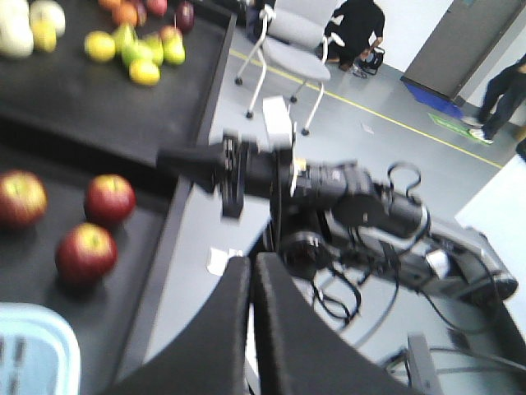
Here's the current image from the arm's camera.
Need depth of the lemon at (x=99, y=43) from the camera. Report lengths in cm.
108
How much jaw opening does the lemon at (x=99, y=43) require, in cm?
7
